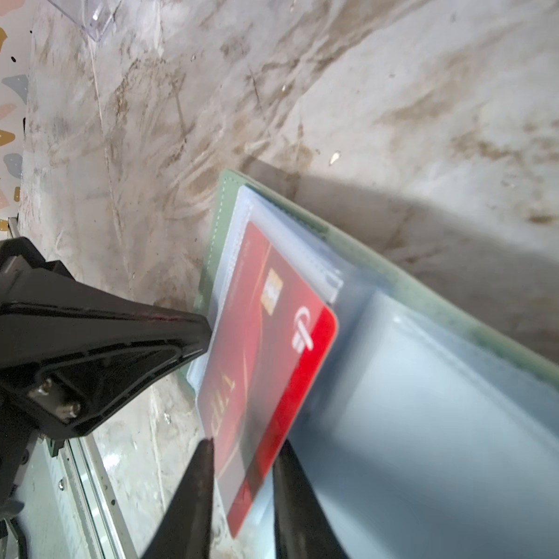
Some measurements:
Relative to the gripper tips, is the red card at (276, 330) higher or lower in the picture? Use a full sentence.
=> In the picture, the red card at (276, 330) appears higher than the gripper tips.
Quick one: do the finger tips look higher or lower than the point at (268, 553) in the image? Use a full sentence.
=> In the image, the finger tips appear higher than the point at (268, 553).
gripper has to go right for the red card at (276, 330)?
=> yes
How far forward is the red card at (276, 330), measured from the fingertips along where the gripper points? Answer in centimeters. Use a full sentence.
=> The approach-axis offset between the TCP and the red card at (276, 330) is 0.9 cm.
